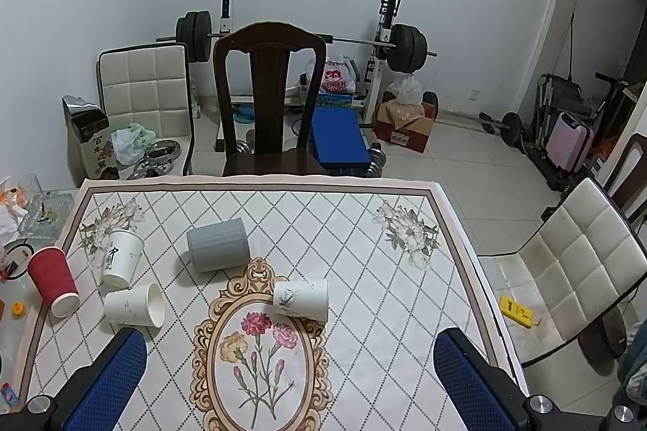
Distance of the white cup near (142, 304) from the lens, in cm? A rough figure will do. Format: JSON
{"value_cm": 48}
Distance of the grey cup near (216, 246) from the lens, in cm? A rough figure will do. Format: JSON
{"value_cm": 56}
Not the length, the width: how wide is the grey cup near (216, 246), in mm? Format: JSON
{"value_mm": 99}
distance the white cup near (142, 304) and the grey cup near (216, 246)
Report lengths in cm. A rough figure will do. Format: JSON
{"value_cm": 16}
